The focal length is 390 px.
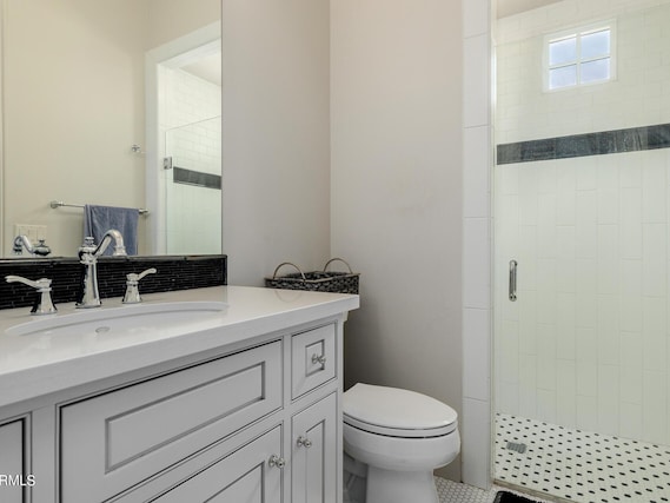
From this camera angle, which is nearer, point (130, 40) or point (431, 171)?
point (130, 40)

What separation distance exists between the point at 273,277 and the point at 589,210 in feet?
5.83

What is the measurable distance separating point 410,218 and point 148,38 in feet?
4.02

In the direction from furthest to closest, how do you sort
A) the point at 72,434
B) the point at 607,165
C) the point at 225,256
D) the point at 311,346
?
the point at 607,165, the point at 225,256, the point at 311,346, the point at 72,434

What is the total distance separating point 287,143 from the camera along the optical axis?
176 cm

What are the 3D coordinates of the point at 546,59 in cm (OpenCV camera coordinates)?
(118, -107, 220)

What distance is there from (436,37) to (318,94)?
23.8 inches

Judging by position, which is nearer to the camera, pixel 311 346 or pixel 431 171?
pixel 311 346

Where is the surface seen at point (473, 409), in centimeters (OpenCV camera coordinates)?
(59, 67, 168)

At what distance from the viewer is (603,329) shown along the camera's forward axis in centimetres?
217

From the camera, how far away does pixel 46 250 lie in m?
0.94

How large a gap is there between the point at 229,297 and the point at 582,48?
7.50ft

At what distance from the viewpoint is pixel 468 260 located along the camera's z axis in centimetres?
169

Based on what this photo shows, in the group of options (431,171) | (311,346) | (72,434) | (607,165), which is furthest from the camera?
(607,165)

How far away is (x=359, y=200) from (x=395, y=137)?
35 centimetres

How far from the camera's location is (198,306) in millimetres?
1037

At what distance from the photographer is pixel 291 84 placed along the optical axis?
1.79 metres

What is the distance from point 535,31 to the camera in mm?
2197

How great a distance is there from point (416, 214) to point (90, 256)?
1.31 meters

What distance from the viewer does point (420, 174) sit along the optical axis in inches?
70.7

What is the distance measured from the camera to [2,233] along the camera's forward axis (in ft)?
2.90

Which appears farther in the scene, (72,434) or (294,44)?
(294,44)

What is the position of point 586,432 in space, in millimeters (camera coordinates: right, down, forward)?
(1365, 983, 2140)
